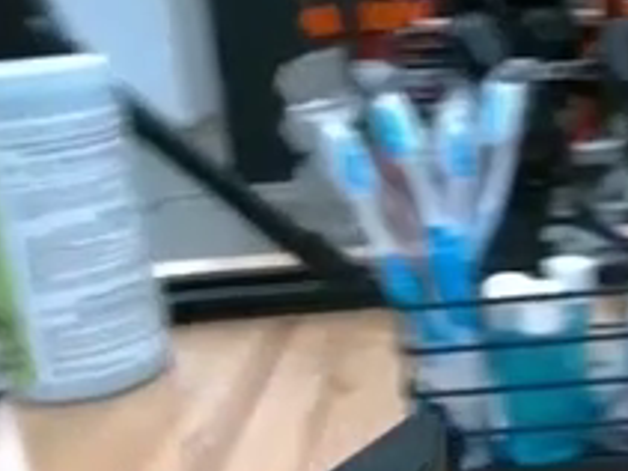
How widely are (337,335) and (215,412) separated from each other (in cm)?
13.4

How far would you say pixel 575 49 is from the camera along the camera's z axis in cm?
56.5

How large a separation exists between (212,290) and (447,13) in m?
0.301

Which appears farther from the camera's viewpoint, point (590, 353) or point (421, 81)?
point (421, 81)

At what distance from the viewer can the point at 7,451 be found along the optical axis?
599 millimetres

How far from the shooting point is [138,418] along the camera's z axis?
0.617 meters

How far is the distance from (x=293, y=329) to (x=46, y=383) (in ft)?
0.571

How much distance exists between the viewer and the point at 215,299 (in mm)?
779

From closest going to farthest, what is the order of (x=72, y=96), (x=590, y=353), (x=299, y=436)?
(x=590, y=353)
(x=299, y=436)
(x=72, y=96)

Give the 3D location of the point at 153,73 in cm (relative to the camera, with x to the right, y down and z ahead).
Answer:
(-81.9, -86.3, 550.8)

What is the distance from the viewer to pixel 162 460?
1.823ft

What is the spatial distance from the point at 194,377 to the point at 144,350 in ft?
0.120

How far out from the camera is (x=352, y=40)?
106.64 inches

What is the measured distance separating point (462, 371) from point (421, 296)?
0.139 ft

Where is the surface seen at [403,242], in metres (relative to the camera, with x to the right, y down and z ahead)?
(0.042, 0.003, 0.448)

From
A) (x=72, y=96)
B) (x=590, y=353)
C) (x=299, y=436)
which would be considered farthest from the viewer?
(x=72, y=96)

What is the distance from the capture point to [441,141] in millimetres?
442

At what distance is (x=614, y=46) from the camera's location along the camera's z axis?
542mm

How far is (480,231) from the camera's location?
0.455 metres

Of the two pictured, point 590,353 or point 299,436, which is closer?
point 590,353

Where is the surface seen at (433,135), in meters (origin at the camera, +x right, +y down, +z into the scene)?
(0.056, -0.046, 0.446)

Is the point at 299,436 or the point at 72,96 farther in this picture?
the point at 72,96

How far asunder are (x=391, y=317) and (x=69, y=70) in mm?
278
